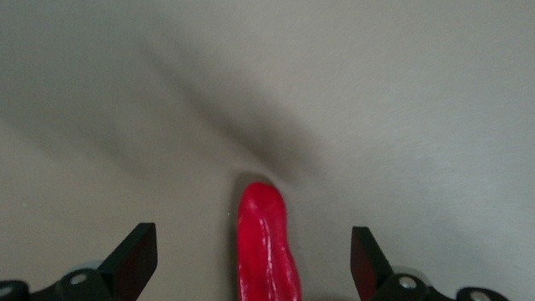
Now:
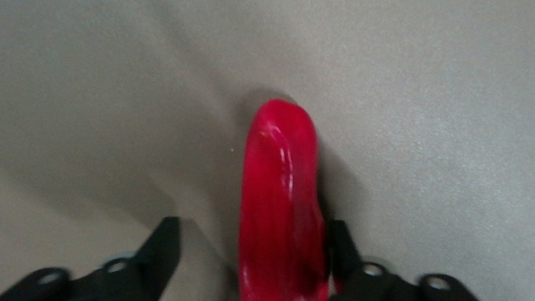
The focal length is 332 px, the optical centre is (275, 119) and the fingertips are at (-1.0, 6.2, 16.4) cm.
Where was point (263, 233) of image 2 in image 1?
[253, 275]
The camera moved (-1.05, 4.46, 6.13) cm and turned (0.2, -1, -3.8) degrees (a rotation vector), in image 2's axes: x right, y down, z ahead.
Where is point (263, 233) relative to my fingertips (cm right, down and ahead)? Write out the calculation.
In image 1: (253, 275)
Lens distortion: small
Corrected for the turn = (253, 275) rotated by (-0.2, 1, 3.8) degrees = (248, 275)
Shift in y = 275 − 233 = 42 px
Pixels from centre = 275 − 119 = 156 px
Depth = (focal length × move down − pixels from centre × move ahead) ÷ shift = (332 × 4.46 − 156 × 6.13) ÷ 42 = (1480.72 − 956.28) ÷ 42 = 524.44 ÷ 42 = 12.5 cm
Right of the camera = (x − centre x) × depth ÷ focal length = (263 − 275) × 12.5 ÷ 332 = -0.5 cm
Down from the camera = (y − centre y) × depth ÷ focal length = (233 − 119) × 12.5 ÷ 332 = 4.3 cm
Offset = (right, down, depth) − fingertips = (-0.5, 4.3, 12.5) − (-1.0, 6.2, 16.4) = (0.5, -1.9, -3.9) cm
Would the fingertips close on that exact spot? no
